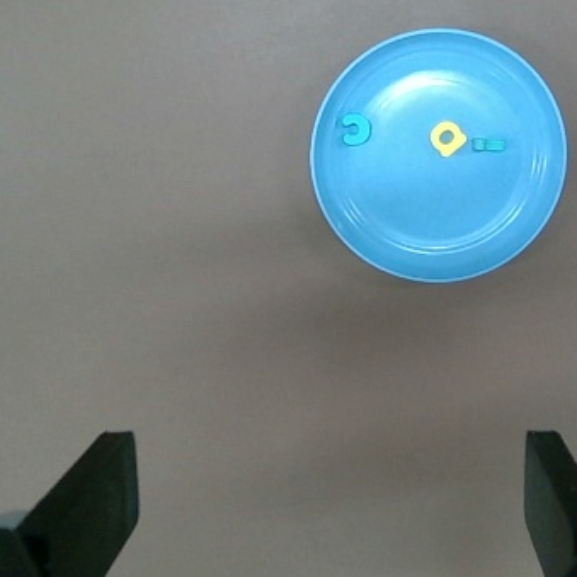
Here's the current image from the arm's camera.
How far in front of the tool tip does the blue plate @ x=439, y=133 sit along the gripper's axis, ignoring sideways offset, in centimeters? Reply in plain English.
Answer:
In the gripper's forward direction, the gap from the tips to the blue plate @ x=439, y=133 measures 37 centimeters.
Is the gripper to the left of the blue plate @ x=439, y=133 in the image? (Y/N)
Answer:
Y.
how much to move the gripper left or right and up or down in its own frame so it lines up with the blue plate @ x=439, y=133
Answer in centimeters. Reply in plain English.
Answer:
The sideways and vertical offset from the gripper's axis to the blue plate @ x=439, y=133 is 6 centimeters to the right and 8 centimeters up.
